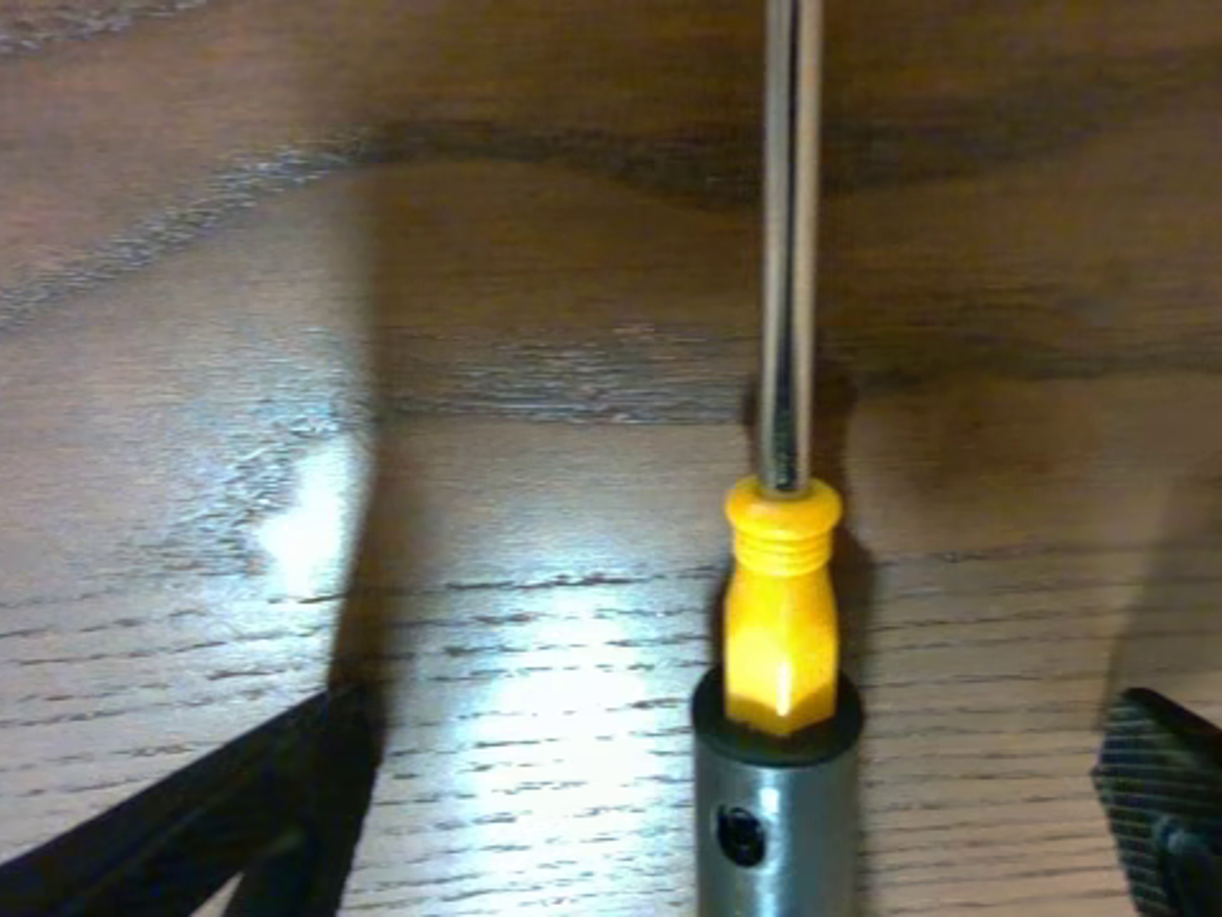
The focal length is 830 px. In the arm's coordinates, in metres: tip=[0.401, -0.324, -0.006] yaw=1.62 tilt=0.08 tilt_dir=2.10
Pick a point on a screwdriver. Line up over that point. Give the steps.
Screwdriver: pixel (780, 599)
Going straight down, the gripper lands at: (726, 758)
Offset right in the picture ≈ 0.004 m
Offset up in the picture ≈ 0.026 m
Picture right, in the arm's axes = (cos(yaw), sin(yaw)) = (cos(1.62), sin(1.62)) = (-0.049, 0.999)
Picture up, in the arm's axes = (-sin(yaw), cos(yaw)) = (-0.999, -0.049)
Move = offset right * picture right + offset up * picture up = 0.004 * (-0.049, 0.999) + 0.026 * (-0.999, -0.049) = (-0.026, 0.003) m
New position = tip + move = (0.401, -0.324) + (-0.026, 0.003) = (0.375, -0.321) m
Length of the move = sqrt((-0.026)^2 + 0.003^2) = 0.026 m
Lined up already (within 0.02 m)? 0.026 >= 0.02, so no
